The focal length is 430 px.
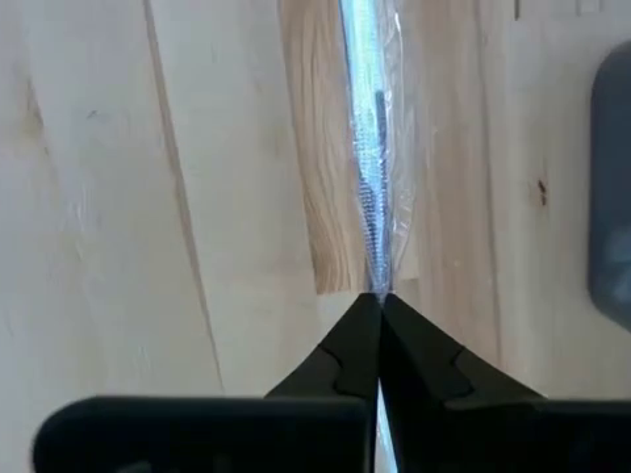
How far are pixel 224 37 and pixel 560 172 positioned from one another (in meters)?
0.146

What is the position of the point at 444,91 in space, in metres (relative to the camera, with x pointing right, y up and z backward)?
(0.051, 0.057, -0.165)

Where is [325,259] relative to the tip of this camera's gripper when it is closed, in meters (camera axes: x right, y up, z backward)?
(-0.012, 0.010, -0.064)

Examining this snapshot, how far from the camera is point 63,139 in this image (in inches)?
6.11

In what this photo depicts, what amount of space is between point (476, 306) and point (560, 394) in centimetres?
6.5

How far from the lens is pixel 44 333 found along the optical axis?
0.544 feet

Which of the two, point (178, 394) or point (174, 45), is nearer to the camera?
point (174, 45)

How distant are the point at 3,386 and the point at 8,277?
43 millimetres

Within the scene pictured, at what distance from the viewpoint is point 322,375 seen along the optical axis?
0.210ft

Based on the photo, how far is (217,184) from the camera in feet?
0.535

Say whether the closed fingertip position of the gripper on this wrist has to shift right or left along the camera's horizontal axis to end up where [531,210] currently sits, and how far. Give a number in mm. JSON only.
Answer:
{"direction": "right", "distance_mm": 76}

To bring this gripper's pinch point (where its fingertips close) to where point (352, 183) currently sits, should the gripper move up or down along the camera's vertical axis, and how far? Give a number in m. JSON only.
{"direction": "up", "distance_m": 0.040}

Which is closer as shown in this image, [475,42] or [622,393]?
[475,42]

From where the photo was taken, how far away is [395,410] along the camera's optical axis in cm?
8.1

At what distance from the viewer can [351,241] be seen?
0.563 ft

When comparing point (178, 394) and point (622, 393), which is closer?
point (178, 394)

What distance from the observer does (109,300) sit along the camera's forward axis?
0.546ft

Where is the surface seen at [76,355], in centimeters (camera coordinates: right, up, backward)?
(-9.2, -4.6, -16.9)

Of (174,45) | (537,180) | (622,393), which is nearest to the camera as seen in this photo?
(174,45)

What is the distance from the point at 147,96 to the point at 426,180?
0.109m

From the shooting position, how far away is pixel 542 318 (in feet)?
0.612

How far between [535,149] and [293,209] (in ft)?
0.340

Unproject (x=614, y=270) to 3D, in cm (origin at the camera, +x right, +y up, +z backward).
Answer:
(12.3, -1.4, -16.8)

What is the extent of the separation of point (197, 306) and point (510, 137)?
14.4cm

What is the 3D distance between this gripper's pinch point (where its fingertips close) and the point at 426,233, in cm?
7.5

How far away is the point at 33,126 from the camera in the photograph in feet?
0.504

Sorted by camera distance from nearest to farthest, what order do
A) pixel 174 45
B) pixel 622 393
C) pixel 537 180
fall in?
pixel 174 45, pixel 537 180, pixel 622 393
